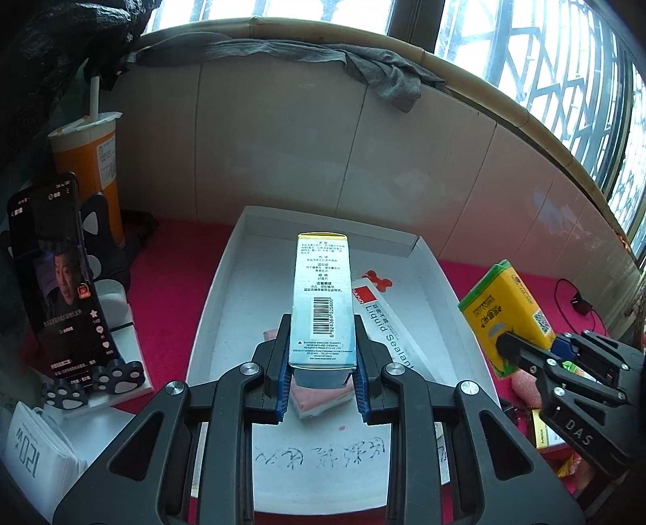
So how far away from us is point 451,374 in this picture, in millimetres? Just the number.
220

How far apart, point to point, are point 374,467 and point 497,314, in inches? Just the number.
5.8

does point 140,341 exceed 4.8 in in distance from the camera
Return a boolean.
True

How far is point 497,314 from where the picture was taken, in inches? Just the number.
5.4

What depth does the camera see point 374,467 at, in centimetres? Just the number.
14.1

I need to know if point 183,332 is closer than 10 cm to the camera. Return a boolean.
False

